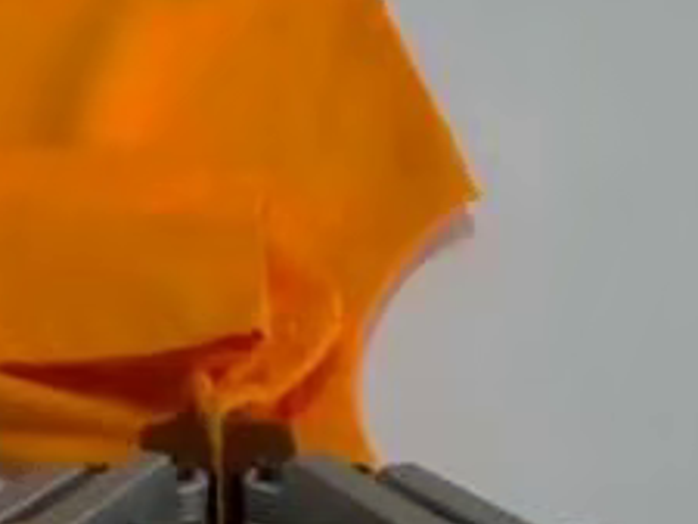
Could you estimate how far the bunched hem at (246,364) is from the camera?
approximately 0.264 meters
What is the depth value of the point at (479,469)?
approximately 0.270 meters
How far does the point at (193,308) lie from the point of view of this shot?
approximately 0.263 meters
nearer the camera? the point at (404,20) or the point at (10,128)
the point at (10,128)
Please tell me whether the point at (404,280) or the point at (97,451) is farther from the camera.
the point at (404,280)
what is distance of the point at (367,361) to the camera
approximately 0.284 meters
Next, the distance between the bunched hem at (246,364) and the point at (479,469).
approximately 0.064 meters
